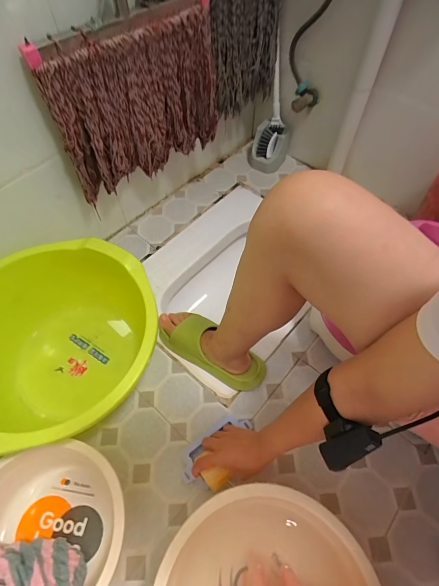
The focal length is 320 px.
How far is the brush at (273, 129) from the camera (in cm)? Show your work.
Opposite edges: (279, 29), (247, 160)
Real size across the line of sight ≈ 39.6 cm
Size in pixels = √((279 − 247)² + (160 − 29)²) = 135 px
Depth = focal length × real size / size in pixels = 320 × 39.6 / 135 = 93.9 cm
